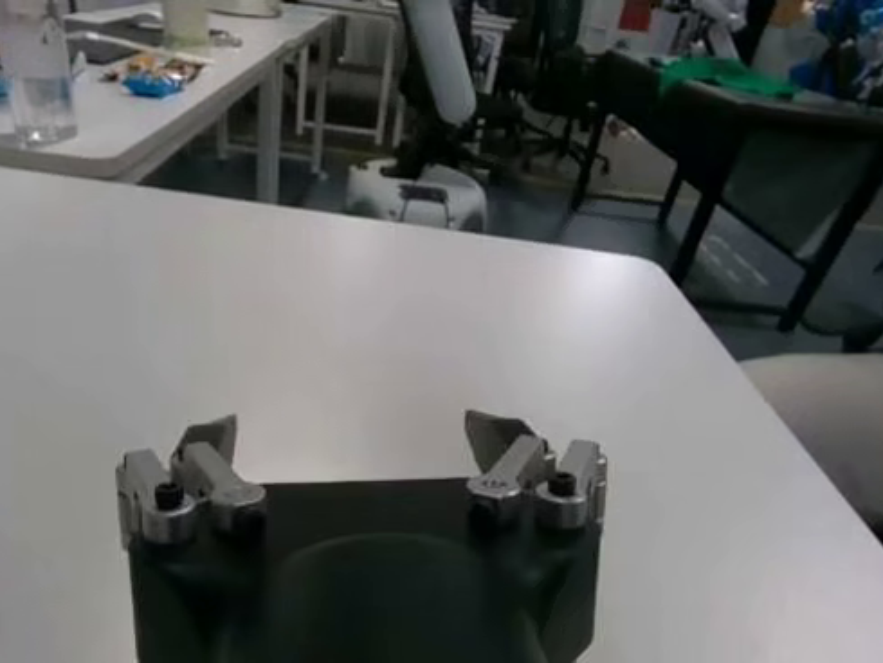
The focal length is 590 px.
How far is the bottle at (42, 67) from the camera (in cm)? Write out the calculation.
Real size ≈ 6.5 cm
Endpoints: (5, 74), (68, 63)
Apparent size = sqrt((68 - 5)^2 + (74 - 63)^2) = 64 px
Distance = focal length * real size / apparent size = 590 * 6.5 / 64 = 59.9 cm
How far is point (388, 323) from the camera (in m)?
0.428
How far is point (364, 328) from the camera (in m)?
0.419
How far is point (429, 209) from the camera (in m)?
2.231
